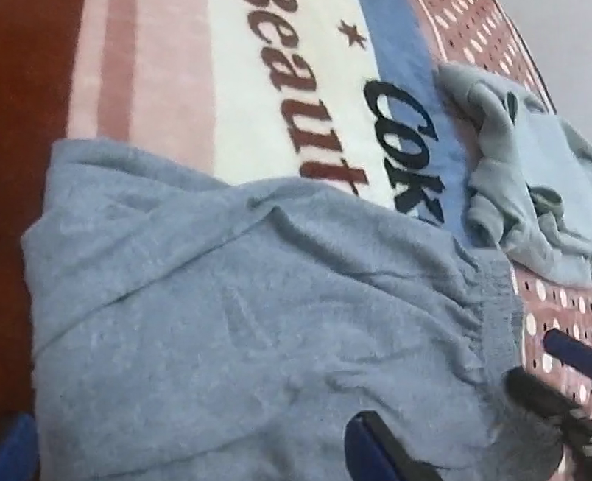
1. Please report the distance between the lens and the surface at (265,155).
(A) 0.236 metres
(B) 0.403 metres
(A) 0.236 metres
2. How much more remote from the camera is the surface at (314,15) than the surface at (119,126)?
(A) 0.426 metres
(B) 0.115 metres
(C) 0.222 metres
(B) 0.115 metres
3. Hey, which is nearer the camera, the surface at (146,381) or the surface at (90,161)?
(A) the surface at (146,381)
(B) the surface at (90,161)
(A) the surface at (146,381)
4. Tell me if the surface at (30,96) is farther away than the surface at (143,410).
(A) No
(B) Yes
(B) Yes
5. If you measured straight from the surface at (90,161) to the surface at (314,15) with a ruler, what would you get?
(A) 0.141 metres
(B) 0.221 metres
(B) 0.221 metres
